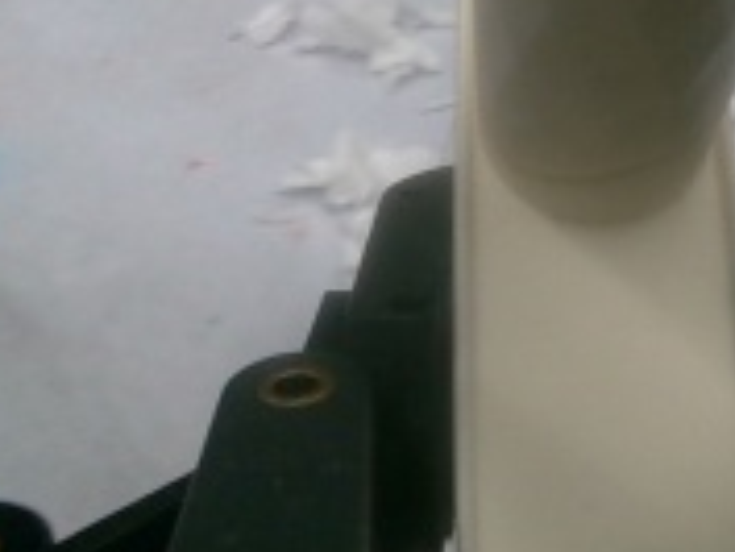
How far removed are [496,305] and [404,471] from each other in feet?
0.055

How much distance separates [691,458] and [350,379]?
29 millimetres

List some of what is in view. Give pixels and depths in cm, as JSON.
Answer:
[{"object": "brush", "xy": [616, 425], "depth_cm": 7.5}]

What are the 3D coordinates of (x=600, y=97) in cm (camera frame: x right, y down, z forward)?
(2.0, -1.6, 7.6)

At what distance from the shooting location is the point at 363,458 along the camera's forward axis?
0.065 meters

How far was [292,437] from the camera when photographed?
2.67 inches

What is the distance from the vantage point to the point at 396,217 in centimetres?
9.5

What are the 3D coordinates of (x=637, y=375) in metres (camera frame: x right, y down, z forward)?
(0.024, 0.009, 0.077)

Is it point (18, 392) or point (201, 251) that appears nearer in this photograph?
point (18, 392)

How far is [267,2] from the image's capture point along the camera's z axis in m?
0.340

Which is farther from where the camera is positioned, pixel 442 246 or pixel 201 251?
pixel 201 251

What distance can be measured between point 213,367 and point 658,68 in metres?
0.191

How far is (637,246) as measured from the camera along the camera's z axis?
84 mm

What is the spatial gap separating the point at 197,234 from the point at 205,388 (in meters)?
0.052

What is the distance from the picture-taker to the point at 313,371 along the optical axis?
7.6 cm

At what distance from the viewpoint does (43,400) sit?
24.4cm

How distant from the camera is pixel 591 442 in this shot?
0.075 m

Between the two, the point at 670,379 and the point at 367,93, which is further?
the point at 367,93
